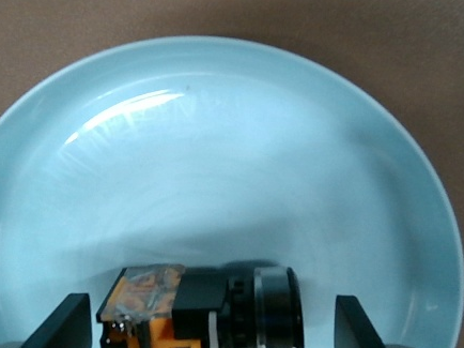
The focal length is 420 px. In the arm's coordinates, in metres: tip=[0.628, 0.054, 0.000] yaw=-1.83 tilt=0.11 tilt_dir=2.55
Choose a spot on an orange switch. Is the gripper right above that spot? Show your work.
Orange switch: at (197, 328)
Spot straight below the gripper: (212, 317)
Error right in the image ≈ -0.002 m
Error up in the image ≈ 0.015 m, after correcting for the viewing angle (in raw pixels, the point is below the landing spot)
Image right, in the arm's axes = (cos(yaw), sin(yaw)) = (cos(-1.83), sin(-1.83)) = (-0.256, -0.967)
Image up, in the arm's axes = (-sin(yaw), cos(yaw)) = (0.967, -0.256)
Move = error right × image right + error up × image up = -0.002 × (-0.256, -0.967) + 0.015 × (0.967, -0.256) = (0.015, -0.002) m
Goal = tip + move = (0.628, 0.054) + (0.015, -0.002) = (0.643, 0.052) m
Length of the move = √(0.015² + (-0.002)²) = 0.015 m
Lined up (within 0.02 m)? 0.015 < 0.02, so yes
